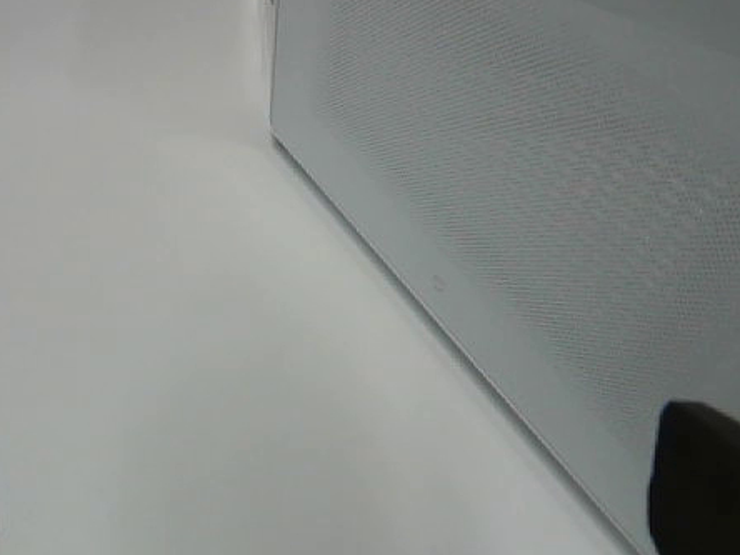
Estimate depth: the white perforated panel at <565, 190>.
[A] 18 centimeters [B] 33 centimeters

[B] 33 centimeters

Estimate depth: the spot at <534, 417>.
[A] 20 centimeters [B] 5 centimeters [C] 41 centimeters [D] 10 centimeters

[C] 41 centimeters

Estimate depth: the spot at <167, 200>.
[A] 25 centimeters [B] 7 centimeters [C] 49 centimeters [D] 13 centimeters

[C] 49 centimeters

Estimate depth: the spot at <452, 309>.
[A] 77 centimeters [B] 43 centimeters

[B] 43 centimeters

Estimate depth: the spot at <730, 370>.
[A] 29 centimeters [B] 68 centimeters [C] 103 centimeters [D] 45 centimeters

[A] 29 centimeters

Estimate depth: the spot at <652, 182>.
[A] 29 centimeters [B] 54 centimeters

[A] 29 centimeters

